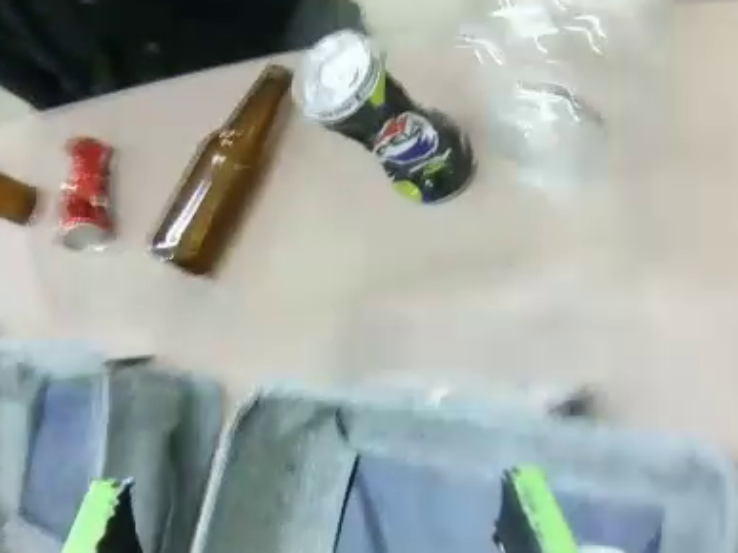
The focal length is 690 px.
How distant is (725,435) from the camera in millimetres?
326

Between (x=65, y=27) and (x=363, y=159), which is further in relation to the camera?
(x=65, y=27)

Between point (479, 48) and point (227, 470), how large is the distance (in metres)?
0.350

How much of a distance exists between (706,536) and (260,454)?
10.49 inches

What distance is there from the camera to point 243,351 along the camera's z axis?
1.737 feet

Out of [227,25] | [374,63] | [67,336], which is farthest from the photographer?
[227,25]

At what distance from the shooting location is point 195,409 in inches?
20.44

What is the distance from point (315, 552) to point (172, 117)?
1.528ft

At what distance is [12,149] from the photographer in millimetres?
897

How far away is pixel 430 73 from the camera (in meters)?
0.517

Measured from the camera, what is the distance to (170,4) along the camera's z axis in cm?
76.0

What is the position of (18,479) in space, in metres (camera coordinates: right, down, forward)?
(-0.361, 0.212, 0.628)

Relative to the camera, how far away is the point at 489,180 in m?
0.459

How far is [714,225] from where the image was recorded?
1.199 feet

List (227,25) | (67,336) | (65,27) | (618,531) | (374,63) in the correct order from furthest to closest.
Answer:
(227,25) > (65,27) > (67,336) > (374,63) > (618,531)

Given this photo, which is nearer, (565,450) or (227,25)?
(565,450)

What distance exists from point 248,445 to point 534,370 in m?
0.178

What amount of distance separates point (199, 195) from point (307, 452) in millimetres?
234

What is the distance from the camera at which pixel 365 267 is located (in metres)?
0.491

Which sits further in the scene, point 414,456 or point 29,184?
point 29,184

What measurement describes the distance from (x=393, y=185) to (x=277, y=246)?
0.110 m

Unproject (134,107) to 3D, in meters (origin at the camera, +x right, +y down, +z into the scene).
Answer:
(-0.264, -0.194, 0.735)

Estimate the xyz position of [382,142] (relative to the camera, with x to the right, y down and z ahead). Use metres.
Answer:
(0.009, -0.081, 0.412)
